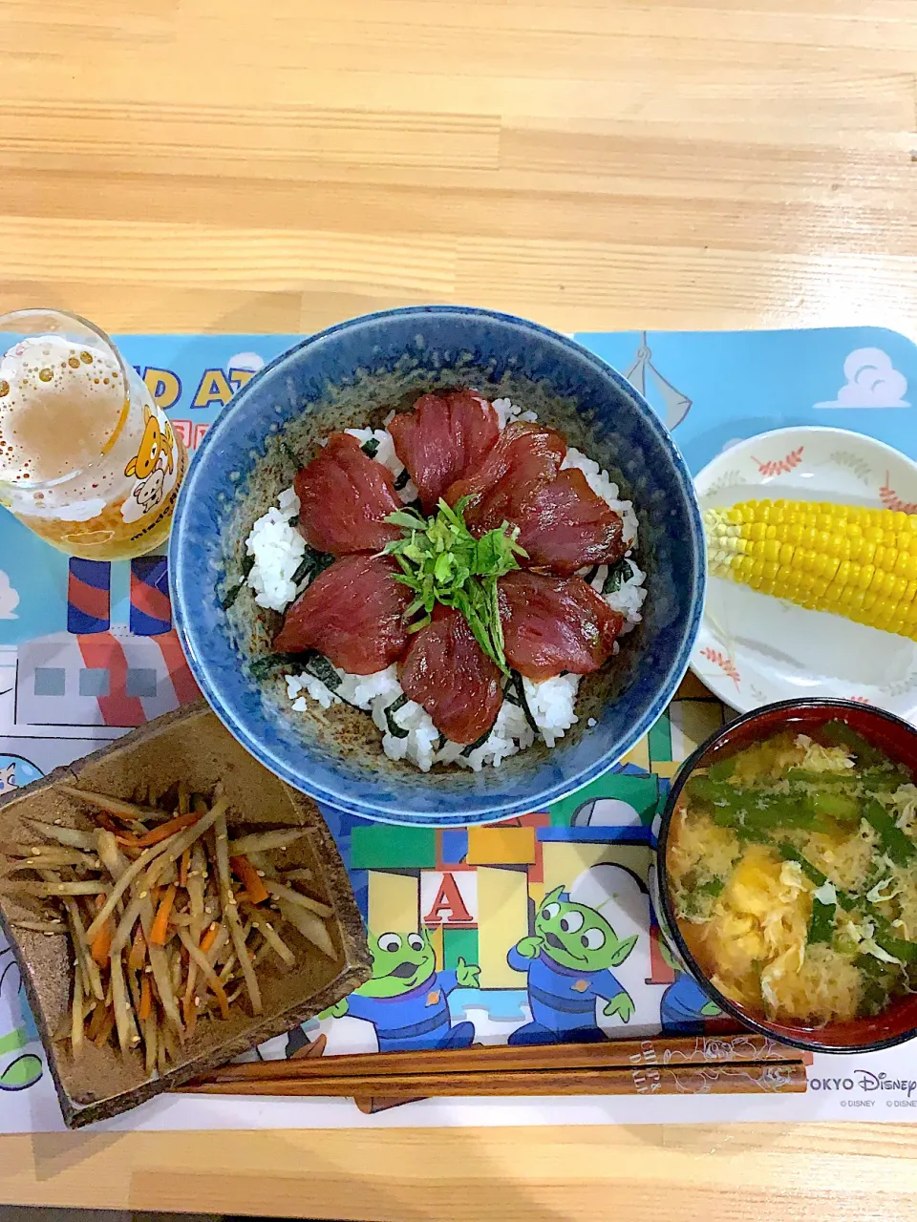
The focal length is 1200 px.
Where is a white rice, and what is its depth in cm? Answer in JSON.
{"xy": [385, 684], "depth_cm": 40.3}
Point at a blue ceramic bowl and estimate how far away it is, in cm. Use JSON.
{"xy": [361, 397], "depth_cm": 40.3}
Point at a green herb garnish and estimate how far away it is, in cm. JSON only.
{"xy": [455, 571], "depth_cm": 38.3}
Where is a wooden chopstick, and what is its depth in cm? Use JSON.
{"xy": [533, 1083], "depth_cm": 44.0}
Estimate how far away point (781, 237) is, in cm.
49.5
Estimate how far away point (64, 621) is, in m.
0.46
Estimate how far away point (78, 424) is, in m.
0.41
